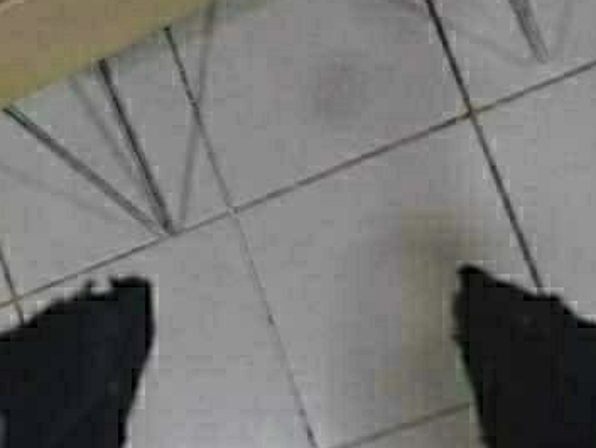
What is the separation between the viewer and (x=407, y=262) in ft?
3.781

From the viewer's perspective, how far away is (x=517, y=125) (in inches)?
44.29

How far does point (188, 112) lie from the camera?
1210 mm

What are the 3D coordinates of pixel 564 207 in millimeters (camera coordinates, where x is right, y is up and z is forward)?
(272, 17, 1111)

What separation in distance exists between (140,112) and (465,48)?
1.185 feet

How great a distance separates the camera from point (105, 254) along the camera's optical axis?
4.056 feet

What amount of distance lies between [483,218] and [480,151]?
70 millimetres

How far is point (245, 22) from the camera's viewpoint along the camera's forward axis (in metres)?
1.189

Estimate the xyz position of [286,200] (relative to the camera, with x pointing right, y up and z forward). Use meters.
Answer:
(-0.013, 0.026, 1.187)

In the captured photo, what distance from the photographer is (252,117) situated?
119.4cm

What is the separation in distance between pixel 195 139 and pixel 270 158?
8.8 cm

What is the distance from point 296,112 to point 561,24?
0.958ft

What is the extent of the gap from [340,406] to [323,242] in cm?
17.6

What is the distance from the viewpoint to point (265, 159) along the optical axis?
3.906 feet

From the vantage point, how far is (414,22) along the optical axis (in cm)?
115.1

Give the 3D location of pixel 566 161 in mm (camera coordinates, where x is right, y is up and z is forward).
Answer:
(274, 64, 1112)

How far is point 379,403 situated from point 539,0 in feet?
1.486

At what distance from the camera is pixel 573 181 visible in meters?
1.110
